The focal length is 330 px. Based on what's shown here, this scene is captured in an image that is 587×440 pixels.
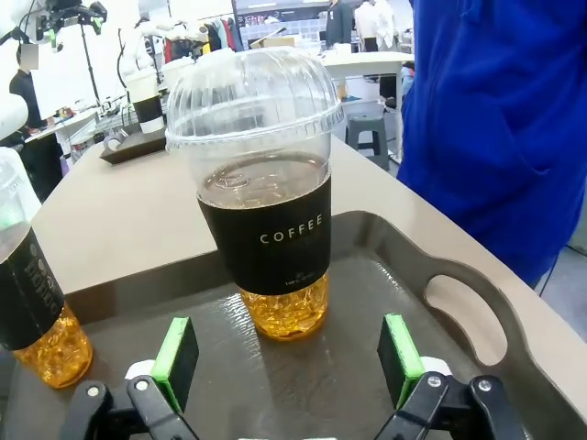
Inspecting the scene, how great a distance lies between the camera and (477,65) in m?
0.319

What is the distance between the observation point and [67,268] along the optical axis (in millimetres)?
337

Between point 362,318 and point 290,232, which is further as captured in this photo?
point 362,318

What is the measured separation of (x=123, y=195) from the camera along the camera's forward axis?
49.2cm

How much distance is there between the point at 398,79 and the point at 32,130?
2859 millimetres

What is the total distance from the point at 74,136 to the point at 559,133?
2.660m

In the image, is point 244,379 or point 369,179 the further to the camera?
point 369,179

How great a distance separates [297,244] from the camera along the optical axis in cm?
17.4

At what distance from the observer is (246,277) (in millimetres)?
187

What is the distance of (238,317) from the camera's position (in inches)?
9.76

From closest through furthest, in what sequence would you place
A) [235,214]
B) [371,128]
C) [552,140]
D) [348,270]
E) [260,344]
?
[235,214]
[260,344]
[348,270]
[552,140]
[371,128]

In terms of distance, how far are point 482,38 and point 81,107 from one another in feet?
8.756

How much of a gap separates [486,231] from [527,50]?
9.91 inches

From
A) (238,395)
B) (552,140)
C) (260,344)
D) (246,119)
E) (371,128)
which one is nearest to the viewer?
(246,119)

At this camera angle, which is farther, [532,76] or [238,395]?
[532,76]

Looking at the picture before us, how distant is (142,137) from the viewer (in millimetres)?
777

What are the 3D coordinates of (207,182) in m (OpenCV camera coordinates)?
(-0.041, -0.022, 0.154)

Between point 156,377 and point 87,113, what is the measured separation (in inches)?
103.25

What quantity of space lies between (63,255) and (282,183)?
368 mm

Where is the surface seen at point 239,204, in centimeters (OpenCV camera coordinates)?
(-2.6, -1.2, 15.8)

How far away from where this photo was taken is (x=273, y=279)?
183mm

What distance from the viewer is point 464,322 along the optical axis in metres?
0.212

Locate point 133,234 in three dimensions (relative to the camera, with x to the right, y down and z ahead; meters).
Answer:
(-0.200, 0.006, 0.383)
